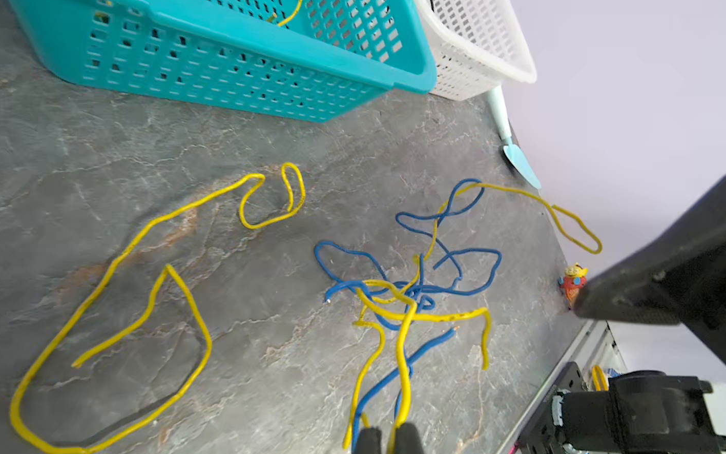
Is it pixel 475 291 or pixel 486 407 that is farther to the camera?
pixel 475 291

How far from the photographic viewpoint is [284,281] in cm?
25.3

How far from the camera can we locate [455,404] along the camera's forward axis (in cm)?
31.6

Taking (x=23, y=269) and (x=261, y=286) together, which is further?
(x=261, y=286)

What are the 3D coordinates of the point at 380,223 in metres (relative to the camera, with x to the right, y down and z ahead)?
(0.018, -0.002, 0.336)

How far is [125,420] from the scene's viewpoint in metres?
0.173

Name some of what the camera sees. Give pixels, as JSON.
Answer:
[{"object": "yellow cable", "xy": [405, 369]}]

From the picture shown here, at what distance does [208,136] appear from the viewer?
25.7 cm

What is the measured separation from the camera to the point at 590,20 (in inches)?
23.68

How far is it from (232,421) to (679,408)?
1.320 ft

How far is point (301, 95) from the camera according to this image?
26.1 cm

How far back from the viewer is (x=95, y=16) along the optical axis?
162 millimetres

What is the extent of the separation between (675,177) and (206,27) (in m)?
0.691

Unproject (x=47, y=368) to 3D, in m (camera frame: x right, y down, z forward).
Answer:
(-0.146, 0.062, 0.164)

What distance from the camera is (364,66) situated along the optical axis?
8.68 inches

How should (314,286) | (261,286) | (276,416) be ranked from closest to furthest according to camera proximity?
(276,416)
(261,286)
(314,286)

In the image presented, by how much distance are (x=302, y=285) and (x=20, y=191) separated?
15.8 centimetres

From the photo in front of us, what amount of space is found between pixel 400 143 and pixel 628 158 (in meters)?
0.452
